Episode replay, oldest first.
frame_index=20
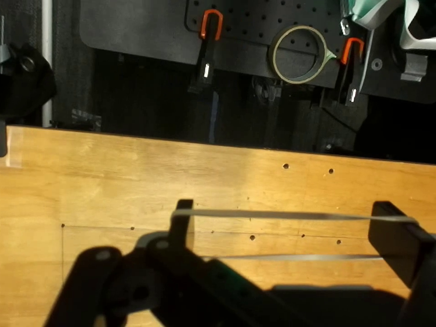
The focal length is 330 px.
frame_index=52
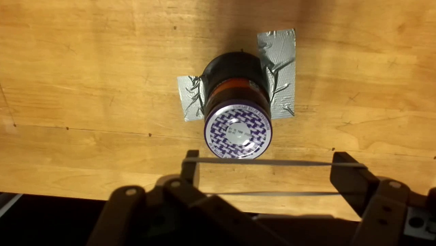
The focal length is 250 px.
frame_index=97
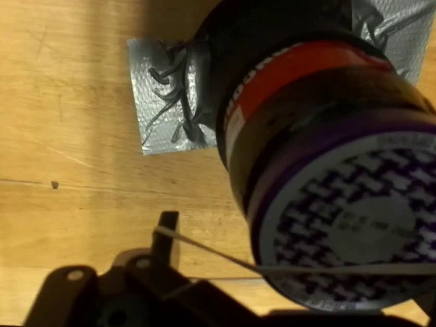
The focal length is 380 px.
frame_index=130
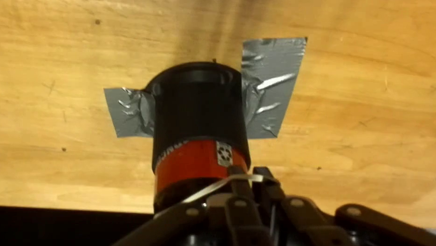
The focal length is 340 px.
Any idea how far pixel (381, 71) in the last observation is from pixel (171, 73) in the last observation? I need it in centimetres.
17.5 cm

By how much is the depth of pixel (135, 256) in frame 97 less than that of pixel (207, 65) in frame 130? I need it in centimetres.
15.9 cm

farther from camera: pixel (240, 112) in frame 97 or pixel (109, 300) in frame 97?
Pixel (240, 112) in frame 97

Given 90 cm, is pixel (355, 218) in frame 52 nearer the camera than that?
Yes

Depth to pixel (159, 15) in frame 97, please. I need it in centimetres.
19.7 cm

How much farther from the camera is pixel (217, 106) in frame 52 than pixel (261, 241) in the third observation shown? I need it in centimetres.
13.0 cm

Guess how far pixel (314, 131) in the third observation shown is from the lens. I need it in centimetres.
10.2 cm

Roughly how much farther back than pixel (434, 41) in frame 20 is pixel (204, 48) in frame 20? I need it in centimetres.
7.8 cm

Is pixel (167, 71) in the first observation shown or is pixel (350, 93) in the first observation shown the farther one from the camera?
Pixel (167, 71) in the first observation shown

